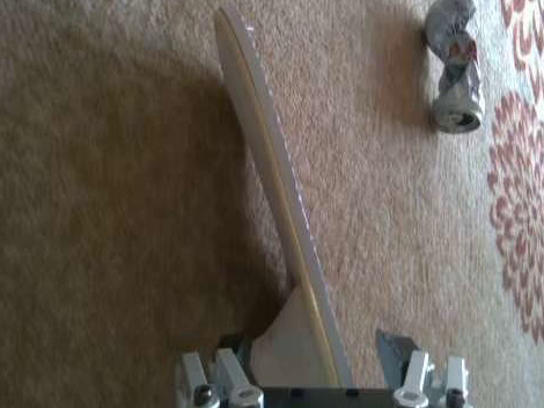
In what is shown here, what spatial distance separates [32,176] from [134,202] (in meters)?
0.051

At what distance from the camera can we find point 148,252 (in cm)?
22.8

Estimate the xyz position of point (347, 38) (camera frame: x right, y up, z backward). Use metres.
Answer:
(0.072, 0.118, -0.357)

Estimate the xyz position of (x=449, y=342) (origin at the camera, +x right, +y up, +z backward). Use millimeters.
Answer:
(190, -111, -387)

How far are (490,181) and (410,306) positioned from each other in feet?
0.737

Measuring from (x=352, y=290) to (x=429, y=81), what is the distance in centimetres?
23.1

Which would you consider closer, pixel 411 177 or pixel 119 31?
pixel 119 31

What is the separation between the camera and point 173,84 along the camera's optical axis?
0.252 m

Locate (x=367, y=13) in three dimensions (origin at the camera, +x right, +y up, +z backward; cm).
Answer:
(9.7, 14.5, -38.1)

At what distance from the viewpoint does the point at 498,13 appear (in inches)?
22.55

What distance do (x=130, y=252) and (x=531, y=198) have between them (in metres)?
0.591

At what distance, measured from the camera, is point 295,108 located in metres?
0.308

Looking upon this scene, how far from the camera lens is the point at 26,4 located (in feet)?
0.695

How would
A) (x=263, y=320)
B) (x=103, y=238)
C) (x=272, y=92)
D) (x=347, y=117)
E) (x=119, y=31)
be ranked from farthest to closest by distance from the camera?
(x=347, y=117) > (x=272, y=92) > (x=263, y=320) > (x=119, y=31) > (x=103, y=238)

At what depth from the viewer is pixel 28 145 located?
0.203 meters

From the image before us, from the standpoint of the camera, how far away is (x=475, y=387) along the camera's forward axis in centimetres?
40.1

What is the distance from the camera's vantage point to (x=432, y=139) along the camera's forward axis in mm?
417

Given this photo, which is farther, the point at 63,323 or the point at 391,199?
the point at 391,199

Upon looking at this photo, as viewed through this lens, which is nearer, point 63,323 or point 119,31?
point 63,323

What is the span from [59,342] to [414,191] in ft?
1.068

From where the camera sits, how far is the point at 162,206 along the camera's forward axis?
0.237 meters

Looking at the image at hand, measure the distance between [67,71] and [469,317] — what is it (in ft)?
1.380

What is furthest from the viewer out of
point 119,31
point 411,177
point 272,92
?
point 411,177
